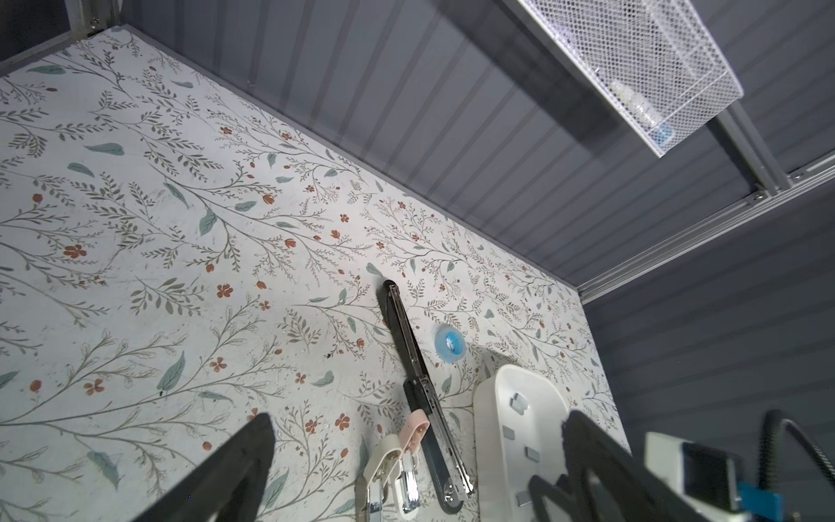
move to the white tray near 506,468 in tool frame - 4.3 inches to the right, then 11.2 inches down, then 6.0 inches forward.
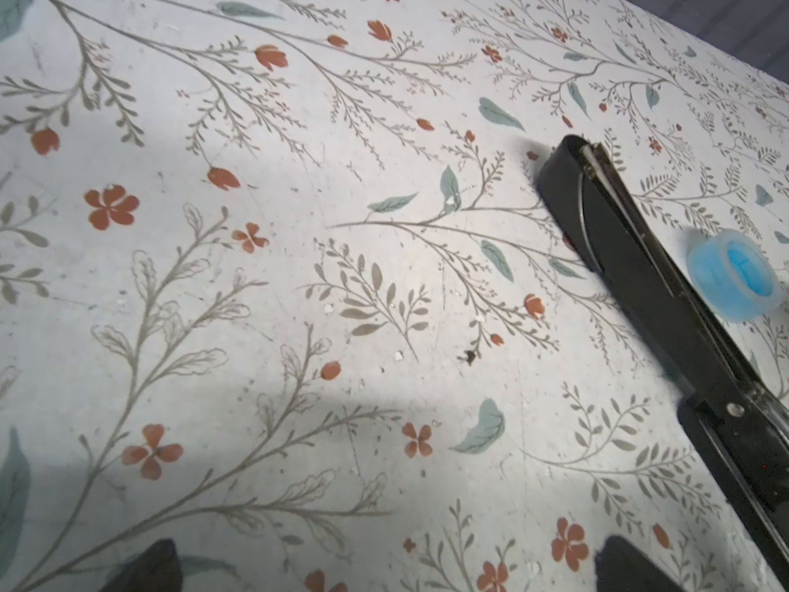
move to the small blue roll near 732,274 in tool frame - 7.8 inches to the right, then 0.1 inches up, then 6.4 inches forward.
